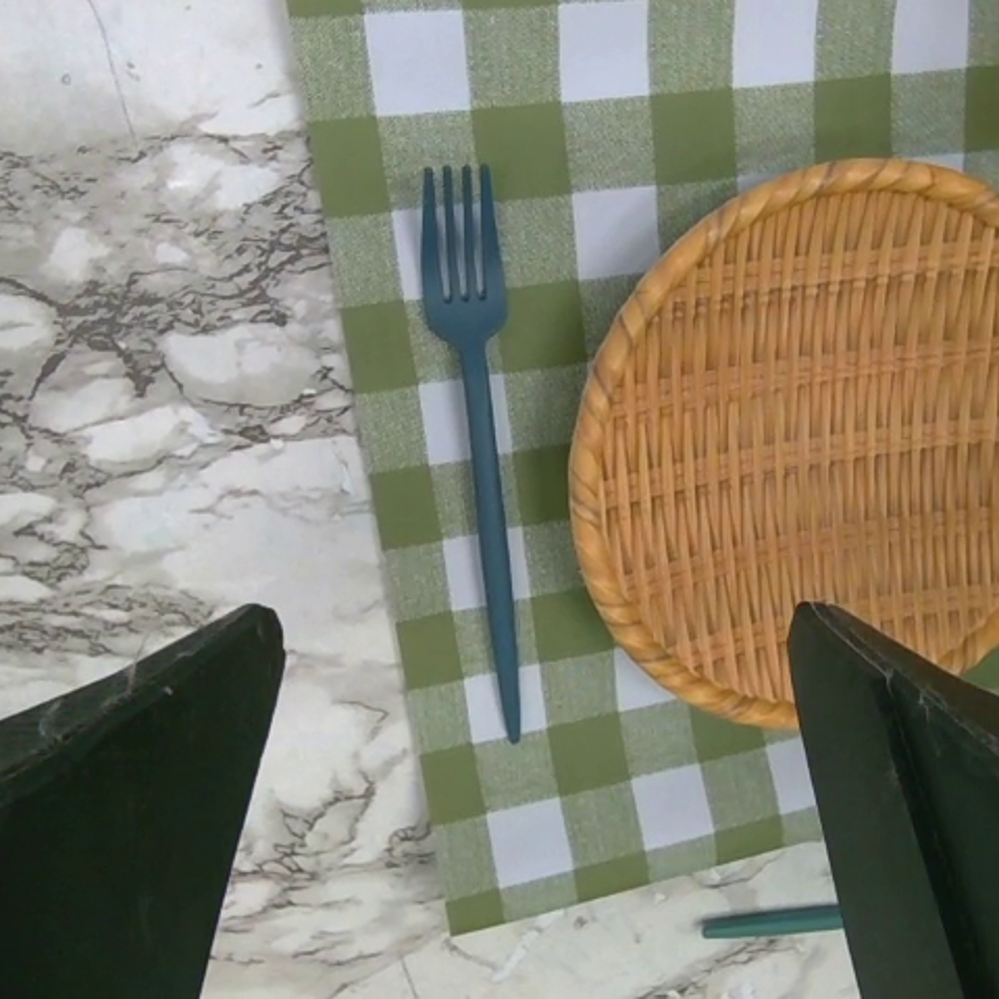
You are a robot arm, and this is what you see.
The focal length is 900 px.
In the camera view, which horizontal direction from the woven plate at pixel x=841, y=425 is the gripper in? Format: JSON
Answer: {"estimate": "left"}
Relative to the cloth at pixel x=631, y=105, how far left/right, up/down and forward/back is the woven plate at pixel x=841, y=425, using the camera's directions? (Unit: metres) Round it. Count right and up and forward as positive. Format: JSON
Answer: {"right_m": 0.07, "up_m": -0.09, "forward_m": 0.04}
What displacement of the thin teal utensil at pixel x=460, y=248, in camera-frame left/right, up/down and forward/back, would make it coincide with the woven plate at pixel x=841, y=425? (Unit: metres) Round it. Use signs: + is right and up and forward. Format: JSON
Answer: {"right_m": 0.12, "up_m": -0.05, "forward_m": 0.04}
